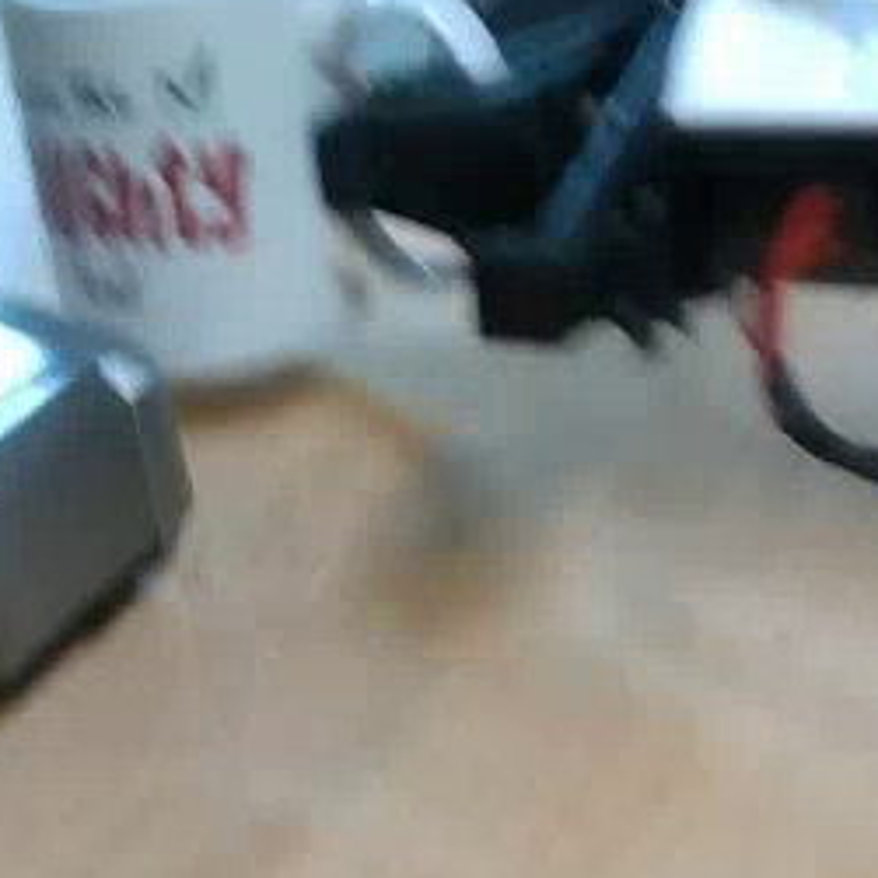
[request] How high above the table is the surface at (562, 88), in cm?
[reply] 10.4 cm
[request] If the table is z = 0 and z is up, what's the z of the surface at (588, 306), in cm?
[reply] 8.2 cm
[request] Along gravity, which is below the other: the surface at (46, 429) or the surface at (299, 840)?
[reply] the surface at (299, 840)
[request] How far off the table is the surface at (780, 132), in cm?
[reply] 11.5 cm
